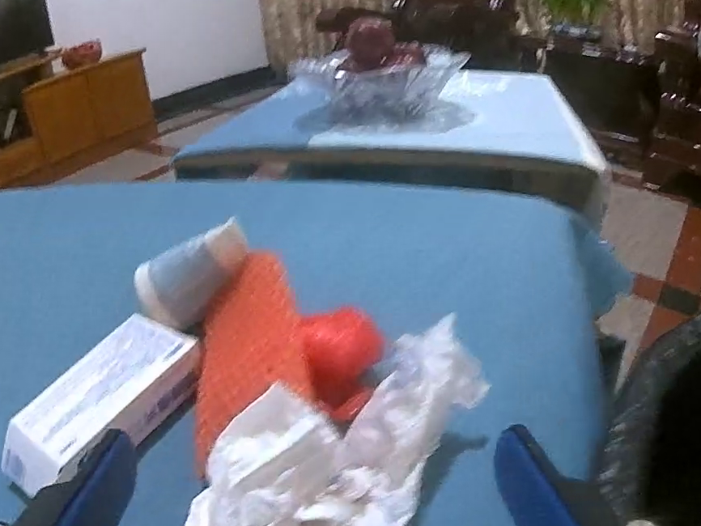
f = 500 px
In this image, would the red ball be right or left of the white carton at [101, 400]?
right
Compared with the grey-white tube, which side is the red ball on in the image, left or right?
right
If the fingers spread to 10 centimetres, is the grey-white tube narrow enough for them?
yes
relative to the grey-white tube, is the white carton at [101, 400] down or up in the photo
down
